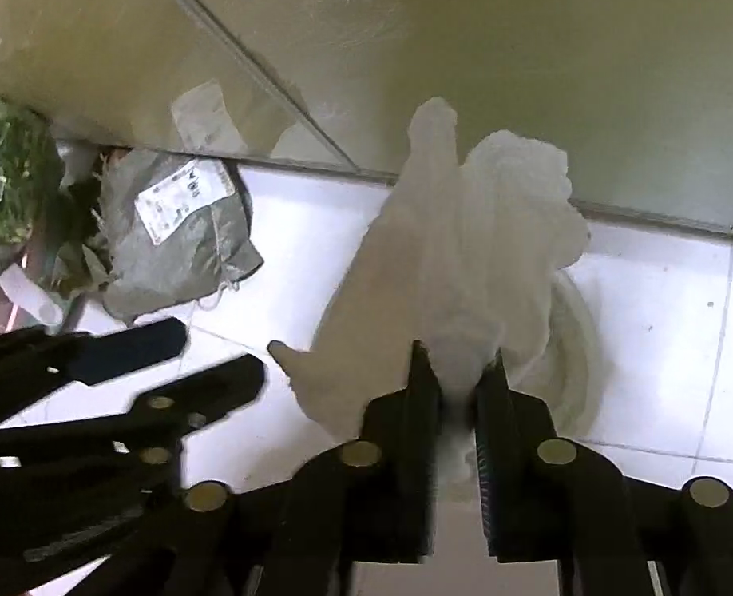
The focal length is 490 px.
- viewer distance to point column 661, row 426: 0.365 metres
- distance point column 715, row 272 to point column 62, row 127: 0.799 metres
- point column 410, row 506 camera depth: 0.073 metres
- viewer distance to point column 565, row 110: 0.220 metres
